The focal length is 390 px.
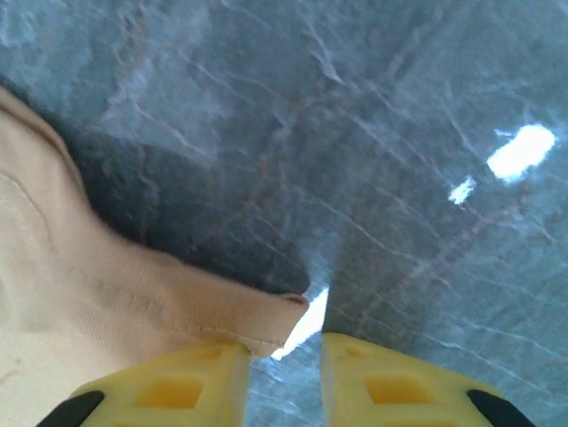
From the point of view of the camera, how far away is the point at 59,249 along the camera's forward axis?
8.4cm

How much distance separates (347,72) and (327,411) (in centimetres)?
7.0

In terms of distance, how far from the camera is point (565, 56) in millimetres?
60

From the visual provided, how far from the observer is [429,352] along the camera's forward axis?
3.56 inches

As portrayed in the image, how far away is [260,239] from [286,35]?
39 millimetres

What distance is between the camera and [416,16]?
60 mm

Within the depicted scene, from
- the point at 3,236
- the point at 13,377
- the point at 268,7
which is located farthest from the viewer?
the point at 13,377

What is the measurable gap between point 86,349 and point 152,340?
0.020m

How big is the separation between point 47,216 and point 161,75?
0.040 metres

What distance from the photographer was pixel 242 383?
0.084 meters

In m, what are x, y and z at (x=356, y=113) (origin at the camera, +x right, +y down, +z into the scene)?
(0.013, -0.018, 0.067)

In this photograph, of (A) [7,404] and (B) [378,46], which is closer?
(B) [378,46]

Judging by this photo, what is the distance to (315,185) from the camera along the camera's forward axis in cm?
7.4

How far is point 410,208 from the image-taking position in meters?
0.074

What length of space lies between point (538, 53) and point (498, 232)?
3.3 cm

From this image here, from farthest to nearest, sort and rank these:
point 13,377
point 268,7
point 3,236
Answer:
point 13,377
point 3,236
point 268,7

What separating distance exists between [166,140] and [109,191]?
18 millimetres

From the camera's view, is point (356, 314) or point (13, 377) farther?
point (13, 377)

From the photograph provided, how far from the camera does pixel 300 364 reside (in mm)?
96

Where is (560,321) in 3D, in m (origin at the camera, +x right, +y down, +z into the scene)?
(0.059, 0.023, 0.083)

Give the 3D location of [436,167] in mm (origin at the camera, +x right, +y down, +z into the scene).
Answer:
(28, -8, 70)

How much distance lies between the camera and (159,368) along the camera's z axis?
0.072 m

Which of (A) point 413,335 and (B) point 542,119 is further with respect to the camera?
(A) point 413,335
